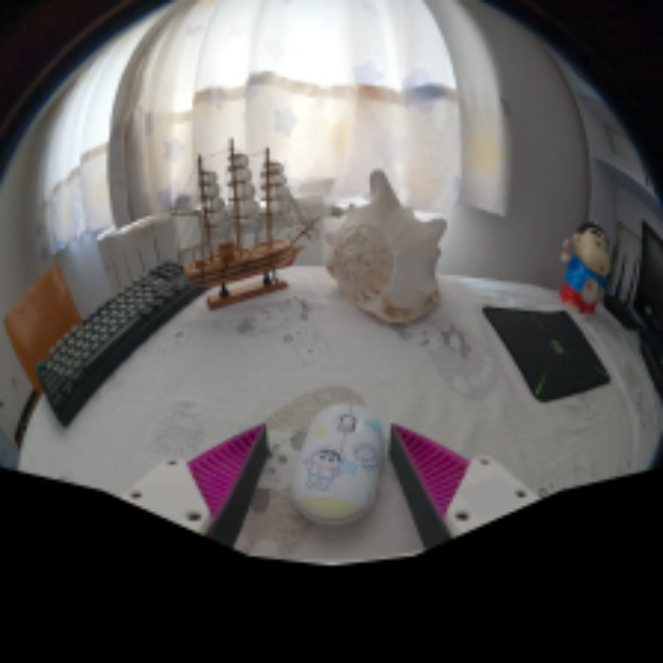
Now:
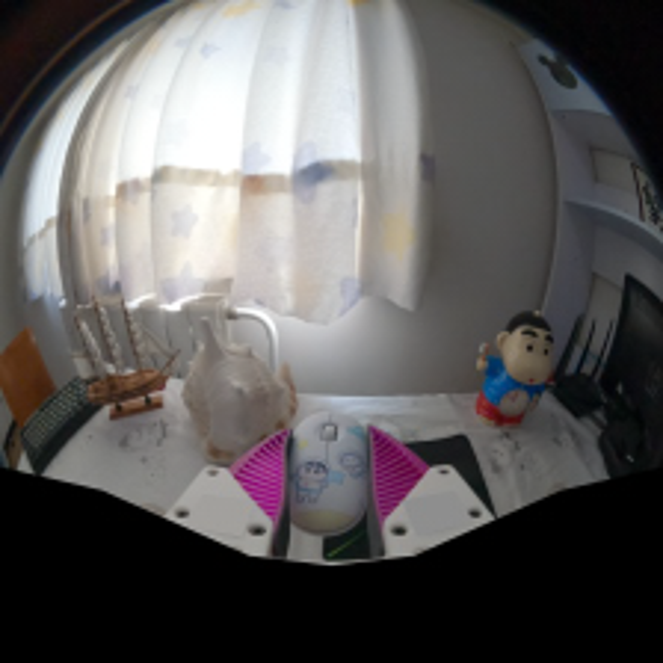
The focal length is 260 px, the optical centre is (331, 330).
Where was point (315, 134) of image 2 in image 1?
[424, 66]
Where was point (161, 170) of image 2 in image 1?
[261, 74]
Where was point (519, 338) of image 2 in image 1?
[589, 237]
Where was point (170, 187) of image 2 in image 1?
[272, 89]
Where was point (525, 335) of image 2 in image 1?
[593, 235]
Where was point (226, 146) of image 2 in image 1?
[325, 66]
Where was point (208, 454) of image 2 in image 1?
[383, 313]
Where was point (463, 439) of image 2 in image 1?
[564, 315]
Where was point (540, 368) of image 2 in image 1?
[605, 261]
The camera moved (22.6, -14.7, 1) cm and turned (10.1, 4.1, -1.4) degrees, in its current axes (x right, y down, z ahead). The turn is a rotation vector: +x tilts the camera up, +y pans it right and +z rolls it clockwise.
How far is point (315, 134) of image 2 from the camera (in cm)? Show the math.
Match in image 1: (424, 66)
Lens distortion: too large to triangulate
Depth ≈ 38.7 cm
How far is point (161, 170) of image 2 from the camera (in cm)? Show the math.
Match in image 1: (261, 74)
Lens distortion: too large to triangulate
Depth ≈ 41.8 cm
